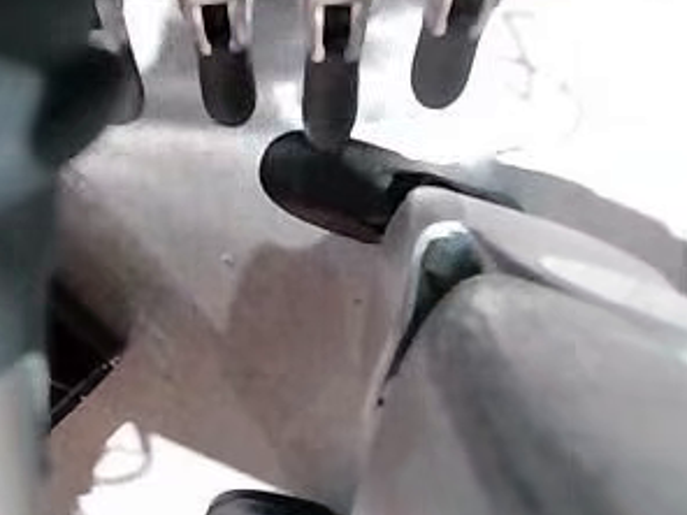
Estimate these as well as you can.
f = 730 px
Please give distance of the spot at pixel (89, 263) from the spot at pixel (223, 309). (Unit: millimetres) 120 mm
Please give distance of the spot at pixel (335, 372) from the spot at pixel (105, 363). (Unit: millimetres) 196 mm
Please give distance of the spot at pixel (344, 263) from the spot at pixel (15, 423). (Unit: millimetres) 533 mm
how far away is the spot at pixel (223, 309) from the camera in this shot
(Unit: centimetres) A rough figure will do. 60 cm
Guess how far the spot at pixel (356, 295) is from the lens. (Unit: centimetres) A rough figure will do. 60 cm
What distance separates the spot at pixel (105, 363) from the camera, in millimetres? 600 mm
